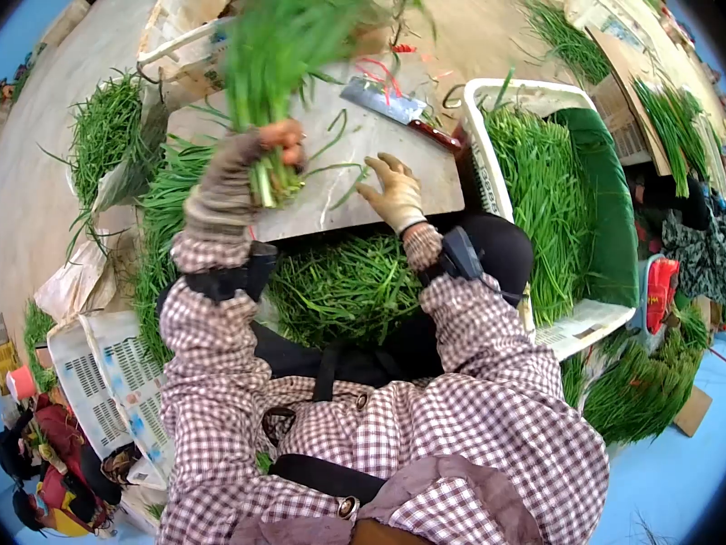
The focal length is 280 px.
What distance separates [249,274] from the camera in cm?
29.2

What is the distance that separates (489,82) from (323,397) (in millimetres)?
727

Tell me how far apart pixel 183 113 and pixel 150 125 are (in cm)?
25.6

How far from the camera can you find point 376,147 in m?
0.543

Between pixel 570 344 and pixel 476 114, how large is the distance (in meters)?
0.615

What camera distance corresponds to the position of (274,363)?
20.67 inches

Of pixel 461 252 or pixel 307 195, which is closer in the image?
pixel 461 252

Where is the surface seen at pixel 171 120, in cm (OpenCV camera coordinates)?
(-50.5, -41.2, 53.0)

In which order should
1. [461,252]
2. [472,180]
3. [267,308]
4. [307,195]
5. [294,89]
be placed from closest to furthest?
[294,89], [461,252], [307,195], [472,180], [267,308]

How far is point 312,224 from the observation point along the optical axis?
552mm

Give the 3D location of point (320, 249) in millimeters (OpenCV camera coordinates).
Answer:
(-104, -56, 673)

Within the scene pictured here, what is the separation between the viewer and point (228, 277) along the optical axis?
26.0 centimetres

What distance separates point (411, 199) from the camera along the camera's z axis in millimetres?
414

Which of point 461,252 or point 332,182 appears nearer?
point 461,252

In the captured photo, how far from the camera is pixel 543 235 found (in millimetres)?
641

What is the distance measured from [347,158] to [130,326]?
3.689 ft

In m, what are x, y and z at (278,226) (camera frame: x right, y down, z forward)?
(-0.174, -0.095, 0.550)

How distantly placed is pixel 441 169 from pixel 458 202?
0.078 meters

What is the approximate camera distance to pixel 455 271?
0.361 meters

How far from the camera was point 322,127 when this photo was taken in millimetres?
538

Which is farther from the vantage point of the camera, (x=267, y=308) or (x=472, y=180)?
(x=267, y=308)

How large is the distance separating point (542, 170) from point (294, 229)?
2.144 feet

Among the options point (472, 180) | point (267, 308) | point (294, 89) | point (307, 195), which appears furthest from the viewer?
point (267, 308)
